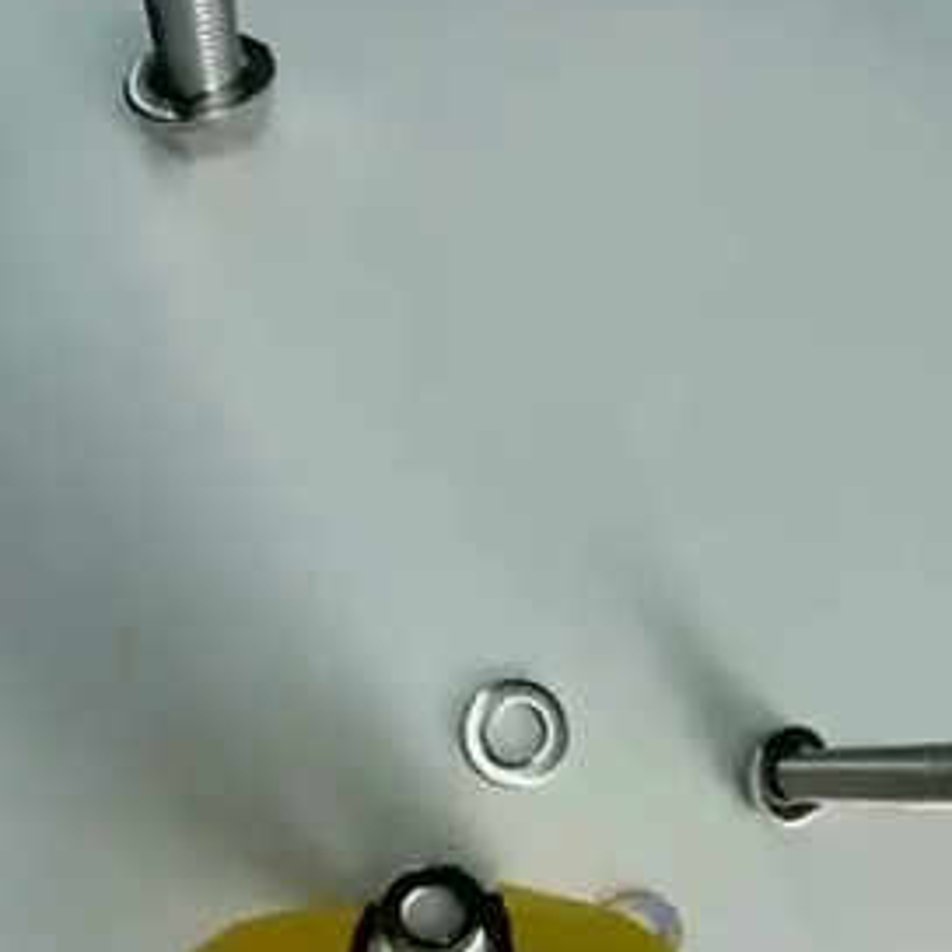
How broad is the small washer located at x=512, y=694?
19mm wide.

